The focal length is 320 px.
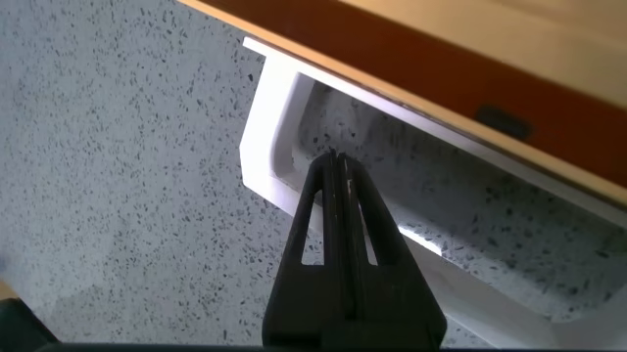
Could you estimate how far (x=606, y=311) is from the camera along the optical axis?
4.53 inches

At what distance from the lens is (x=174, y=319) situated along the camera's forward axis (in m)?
0.227

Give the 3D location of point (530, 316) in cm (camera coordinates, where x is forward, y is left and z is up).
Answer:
(12.6, -8.8, -5.5)

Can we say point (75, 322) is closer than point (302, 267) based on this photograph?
No

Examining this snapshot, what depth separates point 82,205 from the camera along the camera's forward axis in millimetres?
250

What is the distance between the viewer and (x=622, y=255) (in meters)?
0.112

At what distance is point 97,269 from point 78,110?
0.417 ft

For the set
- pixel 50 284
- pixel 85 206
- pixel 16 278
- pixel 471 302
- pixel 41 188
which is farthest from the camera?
pixel 16 278

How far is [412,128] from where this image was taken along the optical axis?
0.442 feet

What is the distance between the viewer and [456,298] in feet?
0.416

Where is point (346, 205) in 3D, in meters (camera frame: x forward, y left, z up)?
(0.101, -0.011, -0.008)

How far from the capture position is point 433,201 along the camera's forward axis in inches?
5.37

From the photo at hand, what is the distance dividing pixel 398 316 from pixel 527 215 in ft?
0.274

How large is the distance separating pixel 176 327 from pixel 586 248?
0.791 ft

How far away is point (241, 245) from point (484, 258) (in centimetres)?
12.6

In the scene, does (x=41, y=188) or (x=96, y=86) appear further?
(x=41, y=188)

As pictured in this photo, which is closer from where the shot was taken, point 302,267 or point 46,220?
point 302,267

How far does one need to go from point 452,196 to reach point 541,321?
0.060 m

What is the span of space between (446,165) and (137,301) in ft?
0.791

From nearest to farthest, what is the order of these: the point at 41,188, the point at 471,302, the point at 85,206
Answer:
the point at 471,302 → the point at 85,206 → the point at 41,188

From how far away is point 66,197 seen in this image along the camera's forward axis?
0.847 ft

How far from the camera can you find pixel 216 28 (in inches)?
6.58

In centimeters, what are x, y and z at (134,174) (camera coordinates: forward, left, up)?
(21.6, 12.0, 0.4)
